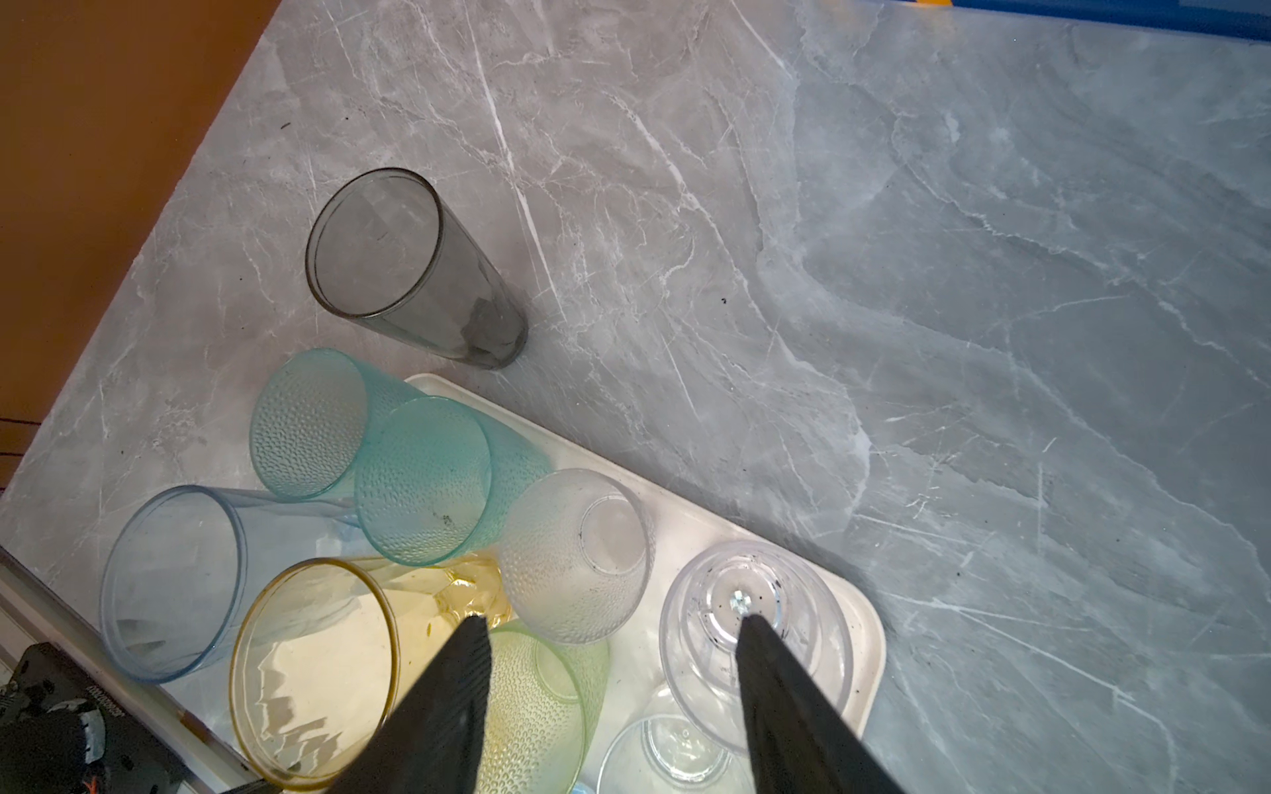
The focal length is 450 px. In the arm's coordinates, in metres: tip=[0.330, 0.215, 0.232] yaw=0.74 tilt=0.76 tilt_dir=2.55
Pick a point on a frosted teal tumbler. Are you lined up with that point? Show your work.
Frosted teal tumbler: pixel (447, 467)
Going straight down, the gripper lands at: (687, 550)
Gap right in the picture ≈ -0.108 m
Gap up in the picture ≈ 0.045 m
Picture right, in the arm's axes = (cos(yaw), sin(yaw)) = (cos(0.74), sin(0.74)) = (0.738, 0.674)
Picture up, in the arm's axes = (-sin(yaw), cos(yaw)) = (-0.674, 0.738)
Move = gap right × picture right + gap up × picture up = -0.108 × (0.738, 0.674) + 0.045 × (-0.674, 0.738) = (-0.110, -0.040) m
Goal = tip + move = (0.330, 0.215) + (-0.110, -0.040) = (0.220, 0.175) m
Length of the move = √((-0.110)² + (-0.040)²) = 0.117 m
Lined up (within 0.02 m)? 0.117 ≥ 0.02, so no
